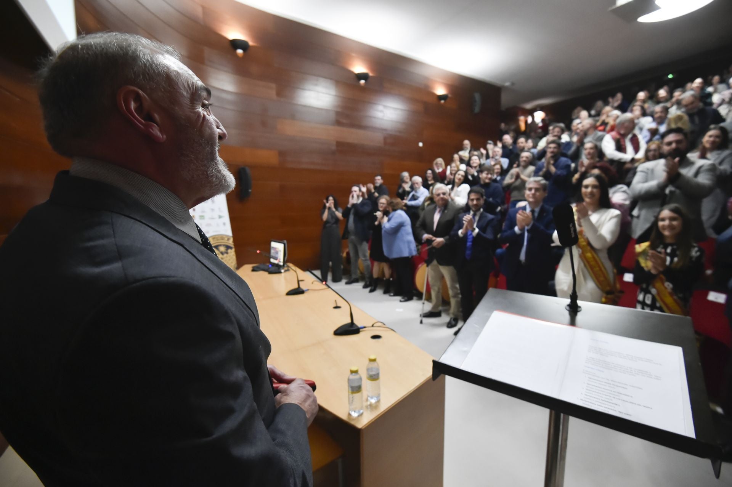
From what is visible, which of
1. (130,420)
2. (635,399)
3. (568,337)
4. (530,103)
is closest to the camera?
(130,420)

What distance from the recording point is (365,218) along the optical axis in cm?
521

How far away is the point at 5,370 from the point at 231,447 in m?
0.40

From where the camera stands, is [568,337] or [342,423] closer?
[568,337]

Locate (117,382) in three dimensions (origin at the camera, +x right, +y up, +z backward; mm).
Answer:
(-347, -195, -465)

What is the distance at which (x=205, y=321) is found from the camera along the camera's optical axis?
1.69 ft

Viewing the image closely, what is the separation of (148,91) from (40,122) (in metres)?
1.92

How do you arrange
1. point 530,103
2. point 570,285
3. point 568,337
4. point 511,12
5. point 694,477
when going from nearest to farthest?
1. point 568,337
2. point 694,477
3. point 570,285
4. point 511,12
5. point 530,103

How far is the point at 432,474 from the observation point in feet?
5.03

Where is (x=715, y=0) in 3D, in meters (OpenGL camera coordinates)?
(5.32, 3.69, -5.06)

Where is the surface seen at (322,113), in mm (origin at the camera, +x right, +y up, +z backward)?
(-798, 2380, -6086)

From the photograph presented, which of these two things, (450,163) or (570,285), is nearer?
(570,285)

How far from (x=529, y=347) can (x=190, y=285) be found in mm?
885

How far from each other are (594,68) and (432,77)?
3780 mm

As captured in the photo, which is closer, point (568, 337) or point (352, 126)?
point (568, 337)

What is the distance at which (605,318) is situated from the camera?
1.04 meters

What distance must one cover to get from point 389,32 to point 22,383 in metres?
6.94

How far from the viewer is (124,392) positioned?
468 millimetres

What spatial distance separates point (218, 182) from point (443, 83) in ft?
26.5

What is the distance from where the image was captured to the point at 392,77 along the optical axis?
22.5ft

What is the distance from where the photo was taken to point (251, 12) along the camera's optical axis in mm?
5273

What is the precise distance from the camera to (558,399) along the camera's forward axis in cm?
77

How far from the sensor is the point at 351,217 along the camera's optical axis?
5434 millimetres
